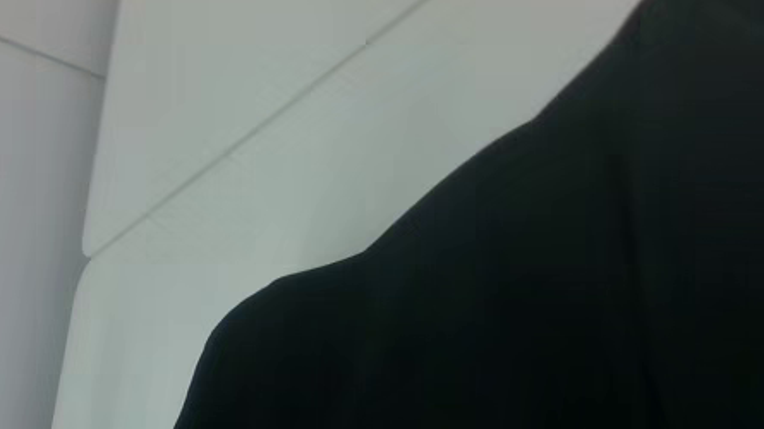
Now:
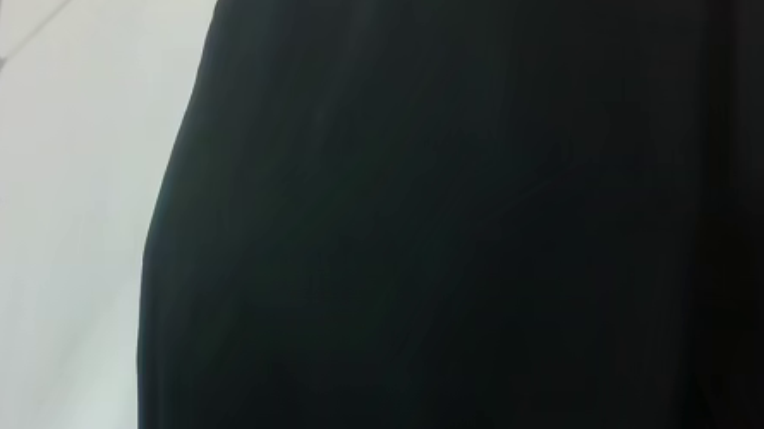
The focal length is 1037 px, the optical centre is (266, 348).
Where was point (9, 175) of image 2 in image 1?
[93, 355]
